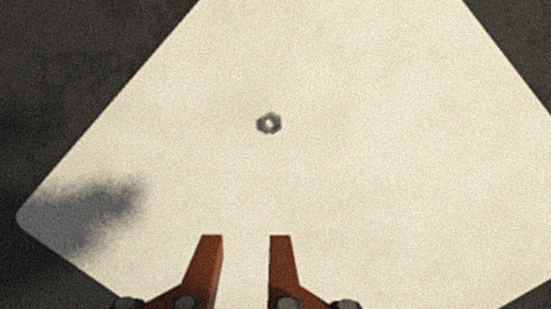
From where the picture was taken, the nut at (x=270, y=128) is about 27.9 cm away.
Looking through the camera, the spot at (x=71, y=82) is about 27.3 cm away.
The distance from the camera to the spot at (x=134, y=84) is 27.2 cm.
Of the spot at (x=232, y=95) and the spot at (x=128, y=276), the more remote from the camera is the spot at (x=128, y=276).
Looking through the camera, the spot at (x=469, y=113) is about 27.2 cm away.
